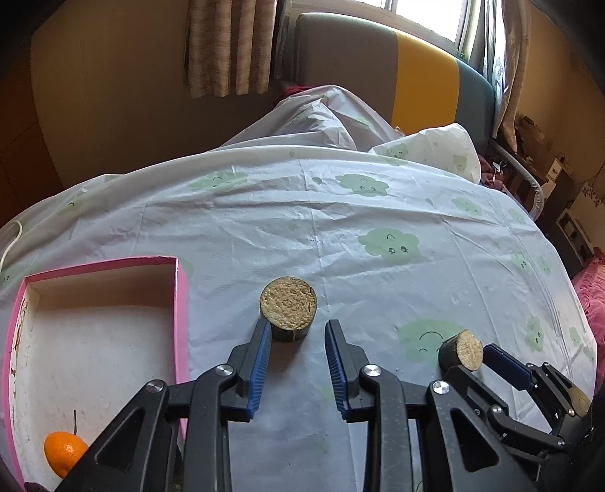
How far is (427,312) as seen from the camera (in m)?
0.169

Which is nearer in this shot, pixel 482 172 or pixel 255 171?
pixel 255 171

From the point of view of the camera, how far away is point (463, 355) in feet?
0.404

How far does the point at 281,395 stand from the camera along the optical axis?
0.412ft

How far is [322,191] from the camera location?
0.790 ft

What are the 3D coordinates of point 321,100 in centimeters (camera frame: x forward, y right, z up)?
(49.1, 6.4, 42.3)

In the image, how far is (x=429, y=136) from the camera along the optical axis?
42.3cm

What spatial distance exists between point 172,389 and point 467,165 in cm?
65.8

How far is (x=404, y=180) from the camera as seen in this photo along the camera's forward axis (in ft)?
0.934

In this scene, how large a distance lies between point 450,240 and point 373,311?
0.479 ft

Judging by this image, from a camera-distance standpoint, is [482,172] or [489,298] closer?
[489,298]

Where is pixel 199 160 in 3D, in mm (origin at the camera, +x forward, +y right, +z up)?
(241, -117, 124)

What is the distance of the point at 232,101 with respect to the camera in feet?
2.564

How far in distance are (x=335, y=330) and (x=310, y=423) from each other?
66 millimetres

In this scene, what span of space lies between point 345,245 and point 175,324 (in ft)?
0.490

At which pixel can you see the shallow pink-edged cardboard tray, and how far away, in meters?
(182, 303), 0.135 meters

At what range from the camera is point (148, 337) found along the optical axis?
0.426ft
